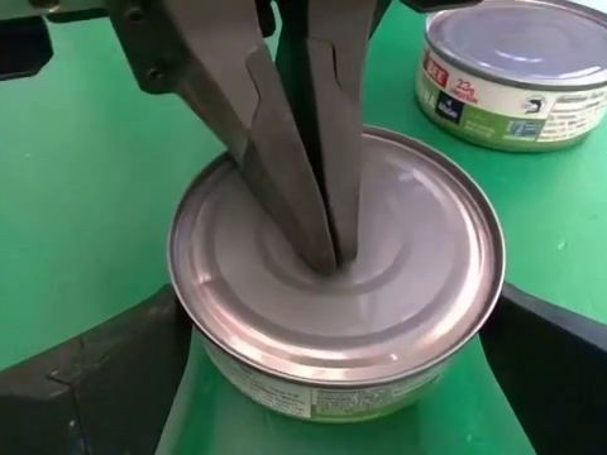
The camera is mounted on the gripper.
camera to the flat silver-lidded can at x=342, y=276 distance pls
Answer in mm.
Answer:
100 mm
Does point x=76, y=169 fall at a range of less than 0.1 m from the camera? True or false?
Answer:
false
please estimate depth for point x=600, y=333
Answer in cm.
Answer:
7.5 cm
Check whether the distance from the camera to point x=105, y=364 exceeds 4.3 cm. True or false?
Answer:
true
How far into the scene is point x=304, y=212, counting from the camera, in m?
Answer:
0.106 m
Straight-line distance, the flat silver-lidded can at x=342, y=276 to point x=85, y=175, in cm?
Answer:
13.2 cm
